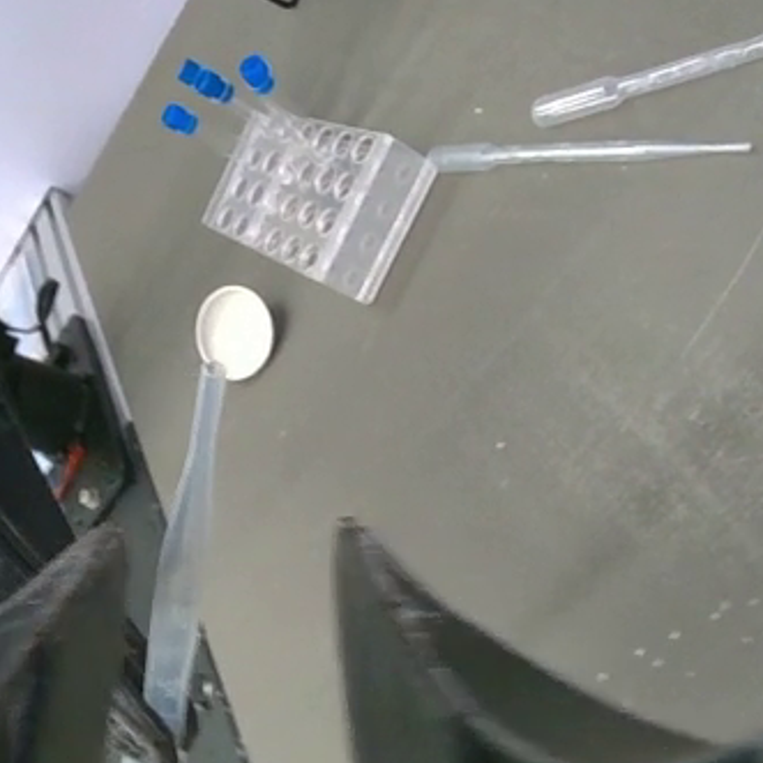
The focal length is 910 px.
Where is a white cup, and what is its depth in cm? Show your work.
Pixel: (236, 330)
Edge pixels: (235, 286), (235, 381)
Size in pixels = 381 - 286 = 95 px
Actual size ≈ 5.3 cm
Distance = focal length × actual size / size in pixels = 910 × 5.3 / 95 = 50.8 cm
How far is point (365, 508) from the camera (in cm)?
41.2
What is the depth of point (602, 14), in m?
0.379
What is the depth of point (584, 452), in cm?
32.9
